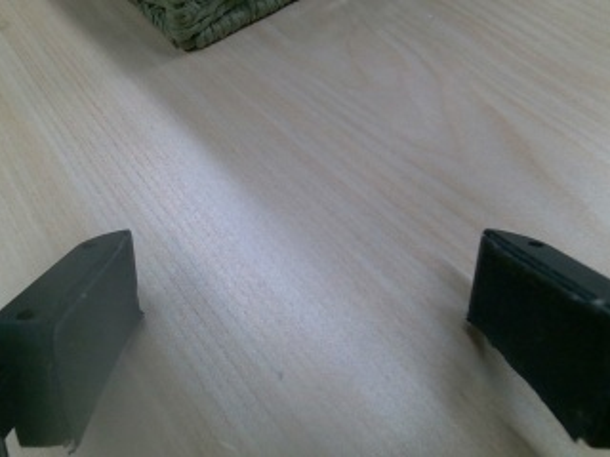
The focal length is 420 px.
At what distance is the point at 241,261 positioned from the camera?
0.119 metres

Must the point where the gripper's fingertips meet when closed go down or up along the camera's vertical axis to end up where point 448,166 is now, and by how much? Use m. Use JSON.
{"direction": "up", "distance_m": 0.026}

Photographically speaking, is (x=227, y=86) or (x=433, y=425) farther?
(x=227, y=86)

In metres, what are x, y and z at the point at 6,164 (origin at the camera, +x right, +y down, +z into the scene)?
(-0.097, -0.021, 0.126)

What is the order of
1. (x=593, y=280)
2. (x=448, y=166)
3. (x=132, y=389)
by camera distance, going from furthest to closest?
(x=448, y=166)
(x=132, y=389)
(x=593, y=280)

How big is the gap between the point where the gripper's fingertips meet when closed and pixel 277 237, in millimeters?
11

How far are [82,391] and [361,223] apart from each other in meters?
0.085

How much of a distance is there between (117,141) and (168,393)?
0.266 ft

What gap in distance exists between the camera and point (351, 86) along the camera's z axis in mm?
144

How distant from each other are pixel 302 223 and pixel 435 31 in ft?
0.299

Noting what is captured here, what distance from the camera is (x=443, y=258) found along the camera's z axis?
0.121 metres

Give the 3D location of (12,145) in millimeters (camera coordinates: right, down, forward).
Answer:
(-97, -28, 129)

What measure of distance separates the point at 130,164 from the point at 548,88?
0.458 ft

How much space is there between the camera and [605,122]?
0.140m

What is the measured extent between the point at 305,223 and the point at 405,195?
0.103ft

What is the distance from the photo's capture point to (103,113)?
5.35 inches

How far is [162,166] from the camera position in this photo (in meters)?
0.129

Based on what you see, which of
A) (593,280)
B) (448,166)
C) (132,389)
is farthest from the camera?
(448,166)

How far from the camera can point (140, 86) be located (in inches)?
5.56

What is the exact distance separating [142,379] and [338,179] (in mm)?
80

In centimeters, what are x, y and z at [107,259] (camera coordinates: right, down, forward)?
(-3.6, 0.6, 7.3)

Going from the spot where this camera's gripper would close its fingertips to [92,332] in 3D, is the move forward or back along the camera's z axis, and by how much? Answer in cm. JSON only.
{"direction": "back", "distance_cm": 4.7}

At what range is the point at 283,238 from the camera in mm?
121

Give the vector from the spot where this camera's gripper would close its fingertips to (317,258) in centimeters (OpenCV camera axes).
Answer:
(0.5, 0.2, 0.7)

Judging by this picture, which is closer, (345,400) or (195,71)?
(345,400)

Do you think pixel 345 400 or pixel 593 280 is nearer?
pixel 593 280

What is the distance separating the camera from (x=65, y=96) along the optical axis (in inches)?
5.44
